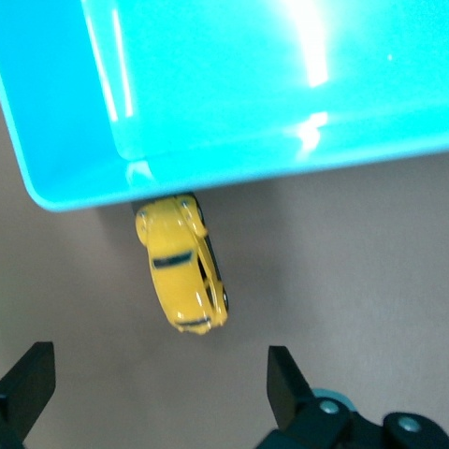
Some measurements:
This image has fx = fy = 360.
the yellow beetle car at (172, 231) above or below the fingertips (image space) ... above
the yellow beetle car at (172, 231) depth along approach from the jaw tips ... 8.8 cm
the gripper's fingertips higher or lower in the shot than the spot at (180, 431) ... higher
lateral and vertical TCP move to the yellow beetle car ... 0.2 cm to the right, 5.3 cm up
